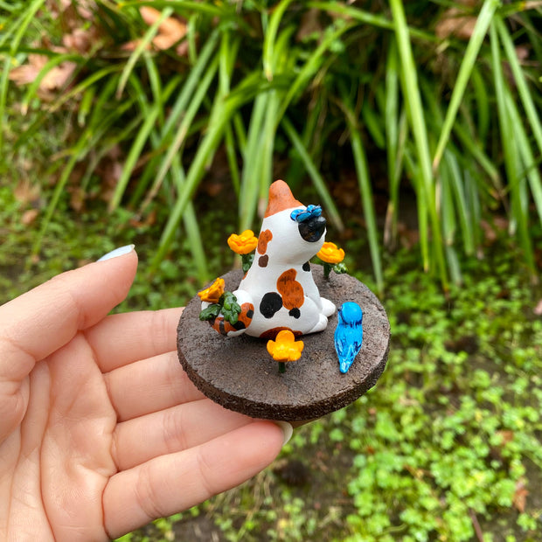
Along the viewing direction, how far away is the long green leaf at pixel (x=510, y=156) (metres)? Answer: 0.678 m
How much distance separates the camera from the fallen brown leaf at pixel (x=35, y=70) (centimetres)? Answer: 78.7 cm
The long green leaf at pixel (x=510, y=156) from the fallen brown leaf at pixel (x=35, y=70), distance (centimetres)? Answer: 50.7 cm
